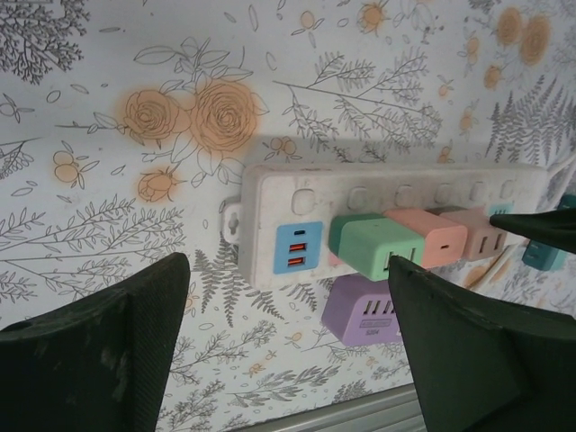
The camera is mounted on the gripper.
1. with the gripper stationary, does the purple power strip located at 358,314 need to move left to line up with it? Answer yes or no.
yes
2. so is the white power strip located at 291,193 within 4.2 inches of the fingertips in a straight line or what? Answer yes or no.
yes
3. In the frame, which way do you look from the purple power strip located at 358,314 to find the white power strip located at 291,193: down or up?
up
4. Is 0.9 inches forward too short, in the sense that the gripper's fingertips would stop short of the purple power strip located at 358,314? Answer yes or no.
yes
